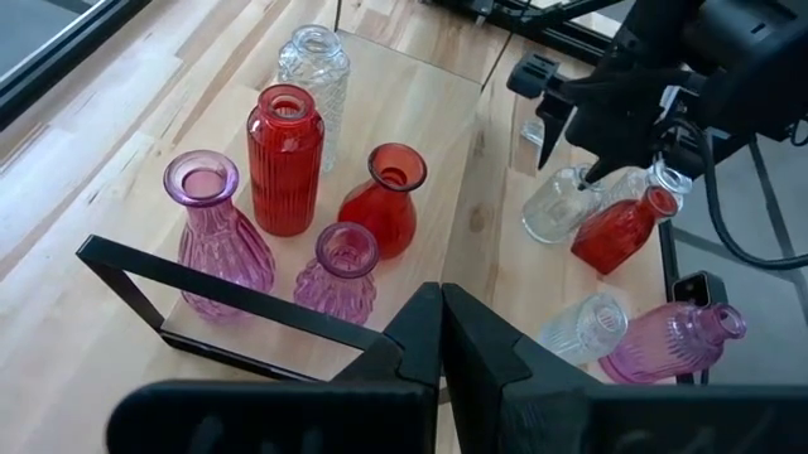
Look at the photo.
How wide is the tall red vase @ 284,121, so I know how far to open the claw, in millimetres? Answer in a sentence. From the image, the width of the tall red vase @ 284,121 is estimated at 47 millimetres.
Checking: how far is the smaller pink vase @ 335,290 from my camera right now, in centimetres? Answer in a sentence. Seen from the camera, the smaller pink vase @ 335,290 lies at a depth of 25.4 centimetres.
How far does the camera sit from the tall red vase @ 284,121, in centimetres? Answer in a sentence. The tall red vase @ 284,121 lies at roughly 25.4 centimetres from the camera.
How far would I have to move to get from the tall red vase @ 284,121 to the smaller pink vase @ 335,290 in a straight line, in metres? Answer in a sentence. The actual distance between the tall red vase @ 284,121 and the smaller pink vase @ 335,290 is close to 0.110 metres.
